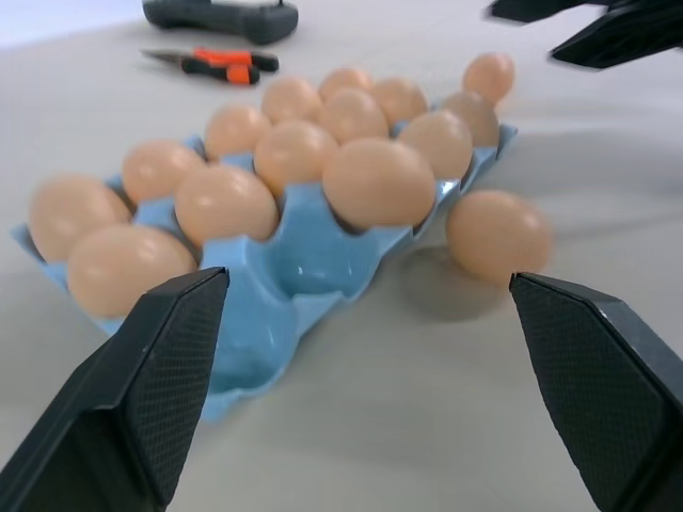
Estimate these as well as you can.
[request] Estimate the distance between the camera and pixel (134, 153). Give it in centimeters.
[reply] 20
[request] Pixel (56, 190) is how far from the camera in centimeters?
[reply] 18
[request] Check whether pixel (137, 200) lies at a greater depth than pixel (265, 121). (Y/N)
[reply] N
[request] Depth reading at pixel (255, 59) in centimeters?
[reply] 43
[request] Am I right that pixel (268, 304) is closer to the camera than pixel (339, 253), or not? (Y/N)
[reply] Y
